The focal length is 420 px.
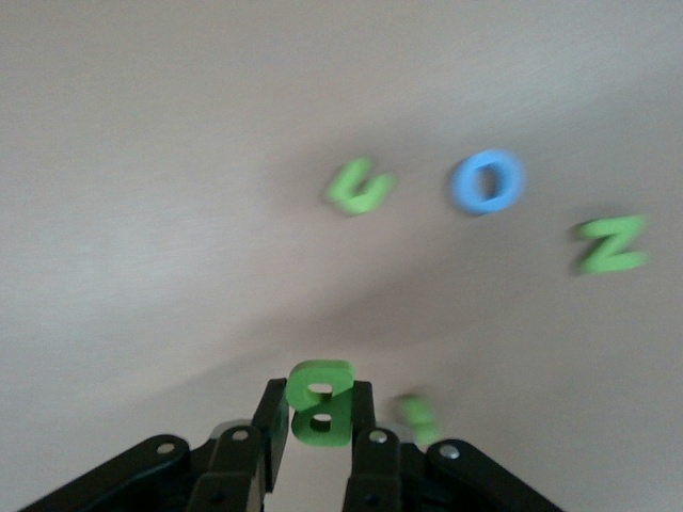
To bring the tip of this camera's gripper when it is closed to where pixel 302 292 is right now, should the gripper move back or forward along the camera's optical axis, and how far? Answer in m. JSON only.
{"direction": "forward", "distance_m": 0.046}

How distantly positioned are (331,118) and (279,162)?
0.109ft

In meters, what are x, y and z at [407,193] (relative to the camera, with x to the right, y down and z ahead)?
(0.031, -0.034, 0.209)

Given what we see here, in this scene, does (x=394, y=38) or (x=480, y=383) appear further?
(x=480, y=383)

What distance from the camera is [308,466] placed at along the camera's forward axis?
8.74 inches

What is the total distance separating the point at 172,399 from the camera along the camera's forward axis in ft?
0.693

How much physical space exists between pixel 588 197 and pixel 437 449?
172mm

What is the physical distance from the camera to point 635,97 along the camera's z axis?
214mm

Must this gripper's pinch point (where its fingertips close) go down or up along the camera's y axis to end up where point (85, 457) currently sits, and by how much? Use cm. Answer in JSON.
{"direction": "down", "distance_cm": 3.9}

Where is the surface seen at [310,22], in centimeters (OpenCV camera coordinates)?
(-1.7, -11.3, 19.5)

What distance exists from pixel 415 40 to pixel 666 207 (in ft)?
0.533

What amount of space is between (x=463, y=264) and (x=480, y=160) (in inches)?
2.10

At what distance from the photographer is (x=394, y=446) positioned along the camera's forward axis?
4.49 inches

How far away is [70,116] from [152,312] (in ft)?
0.324

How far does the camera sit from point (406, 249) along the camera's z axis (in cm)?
21.2

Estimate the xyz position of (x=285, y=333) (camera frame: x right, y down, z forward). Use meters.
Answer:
(-0.030, 0.037, 0.212)

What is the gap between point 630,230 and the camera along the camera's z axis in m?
0.221

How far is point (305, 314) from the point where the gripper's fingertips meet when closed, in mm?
60

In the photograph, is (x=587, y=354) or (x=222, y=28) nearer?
(x=222, y=28)

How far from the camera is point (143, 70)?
0.191m

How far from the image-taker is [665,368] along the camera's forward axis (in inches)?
9.24

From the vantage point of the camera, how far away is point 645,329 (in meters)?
0.231

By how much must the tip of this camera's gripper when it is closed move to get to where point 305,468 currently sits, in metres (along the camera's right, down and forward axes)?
(-0.011, 0.050, 0.058)

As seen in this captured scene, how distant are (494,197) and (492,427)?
12.6 centimetres
